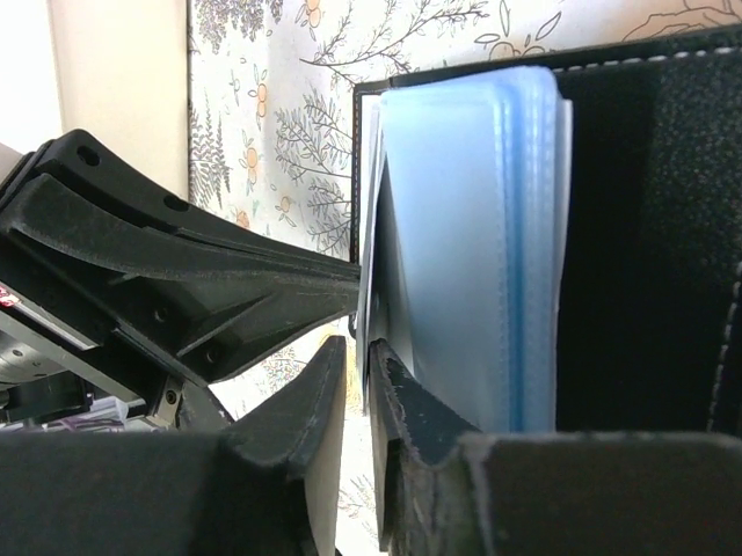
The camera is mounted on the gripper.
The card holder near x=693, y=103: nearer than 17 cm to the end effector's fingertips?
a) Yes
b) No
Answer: a
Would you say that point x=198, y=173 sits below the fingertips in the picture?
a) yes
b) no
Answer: b
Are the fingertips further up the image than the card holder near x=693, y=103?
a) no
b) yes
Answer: a
